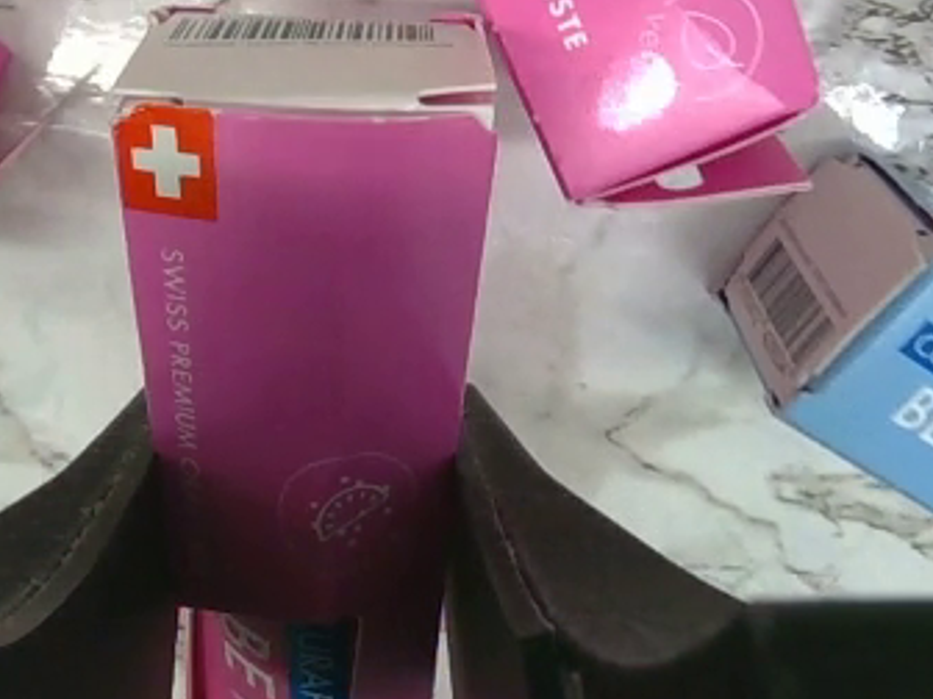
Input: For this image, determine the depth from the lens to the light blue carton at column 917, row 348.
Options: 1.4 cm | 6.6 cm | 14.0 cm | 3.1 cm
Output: 14.0 cm
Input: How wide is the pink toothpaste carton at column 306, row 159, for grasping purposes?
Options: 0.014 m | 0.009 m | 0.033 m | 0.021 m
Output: 0.033 m
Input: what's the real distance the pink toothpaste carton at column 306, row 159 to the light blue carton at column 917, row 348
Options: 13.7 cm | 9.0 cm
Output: 9.0 cm
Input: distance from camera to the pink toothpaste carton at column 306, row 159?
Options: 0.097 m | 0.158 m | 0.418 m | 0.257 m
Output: 0.097 m
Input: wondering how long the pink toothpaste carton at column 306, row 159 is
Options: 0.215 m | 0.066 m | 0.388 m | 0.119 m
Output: 0.066 m
